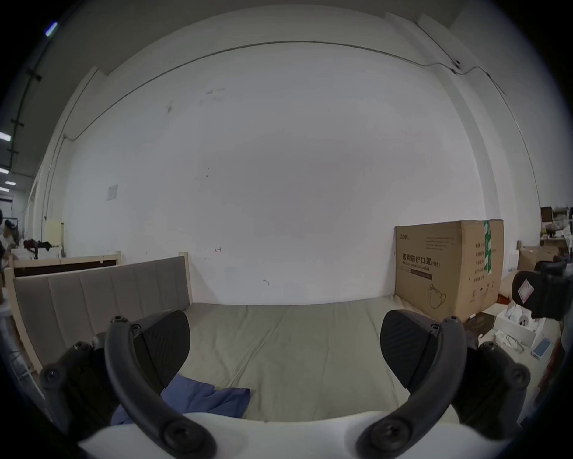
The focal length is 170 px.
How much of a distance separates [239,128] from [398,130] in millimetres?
1328

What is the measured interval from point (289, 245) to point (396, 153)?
3.644 ft

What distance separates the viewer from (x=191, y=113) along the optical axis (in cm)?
120.4

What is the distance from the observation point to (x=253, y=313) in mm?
950

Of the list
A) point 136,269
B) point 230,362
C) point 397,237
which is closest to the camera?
point 230,362

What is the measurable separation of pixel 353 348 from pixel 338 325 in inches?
8.40

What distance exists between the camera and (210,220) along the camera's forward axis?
1147 millimetres

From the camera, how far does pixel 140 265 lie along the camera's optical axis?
66.2 centimetres

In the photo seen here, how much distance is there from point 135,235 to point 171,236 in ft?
1.519

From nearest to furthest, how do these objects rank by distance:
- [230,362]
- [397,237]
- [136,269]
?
[230,362]
[136,269]
[397,237]

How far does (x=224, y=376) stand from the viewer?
1.344 feet

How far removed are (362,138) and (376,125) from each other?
0.213 meters

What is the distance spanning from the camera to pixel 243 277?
112.0 centimetres

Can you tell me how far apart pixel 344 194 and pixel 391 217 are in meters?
0.393

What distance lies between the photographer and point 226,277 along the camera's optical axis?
1124mm

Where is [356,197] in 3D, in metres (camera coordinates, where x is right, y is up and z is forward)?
(0.483, 0.221, 1.118)

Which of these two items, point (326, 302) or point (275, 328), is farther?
point (326, 302)

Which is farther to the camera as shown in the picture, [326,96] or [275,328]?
[326,96]

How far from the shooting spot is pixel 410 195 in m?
1.100

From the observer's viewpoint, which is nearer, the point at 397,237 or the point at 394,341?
the point at 394,341

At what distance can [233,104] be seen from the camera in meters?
1.189

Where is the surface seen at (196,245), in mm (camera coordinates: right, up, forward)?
(-654, -116, 1143)

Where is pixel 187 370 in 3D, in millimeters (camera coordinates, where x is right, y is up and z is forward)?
(-342, -487, 400)
